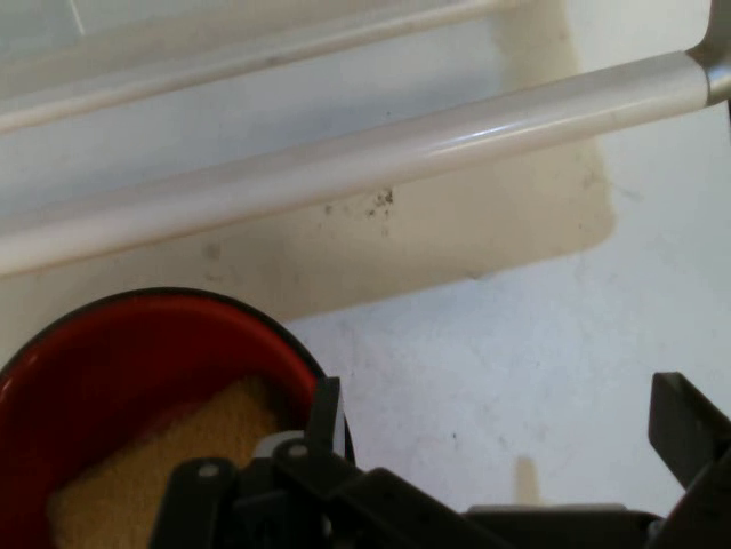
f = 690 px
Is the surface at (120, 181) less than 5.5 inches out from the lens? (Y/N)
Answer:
N
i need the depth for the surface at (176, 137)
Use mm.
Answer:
Roughly 352 millimeters from the viewpoint.
